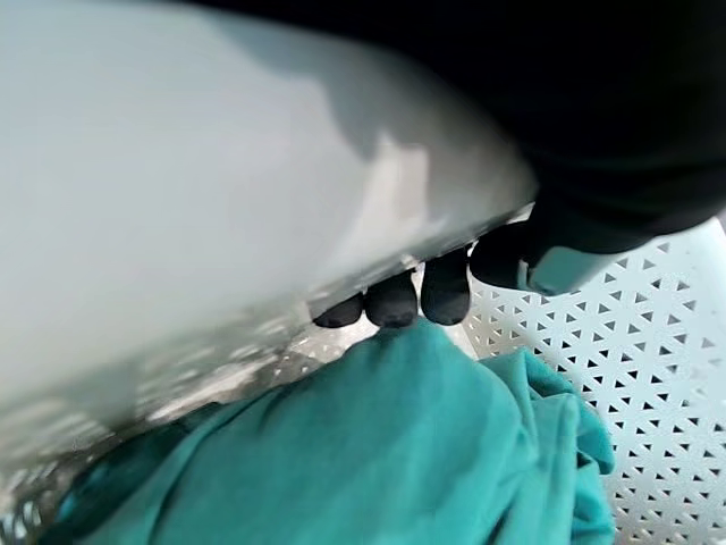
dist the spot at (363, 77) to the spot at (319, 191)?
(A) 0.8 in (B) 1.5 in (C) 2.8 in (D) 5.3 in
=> (A) 0.8 in
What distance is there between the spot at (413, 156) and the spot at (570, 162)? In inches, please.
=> 1.1 in
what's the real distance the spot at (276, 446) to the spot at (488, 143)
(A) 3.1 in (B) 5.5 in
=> (A) 3.1 in
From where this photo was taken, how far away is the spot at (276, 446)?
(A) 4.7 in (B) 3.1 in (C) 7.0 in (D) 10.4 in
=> (B) 3.1 in
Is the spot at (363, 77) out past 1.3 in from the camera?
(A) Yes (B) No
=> (A) Yes
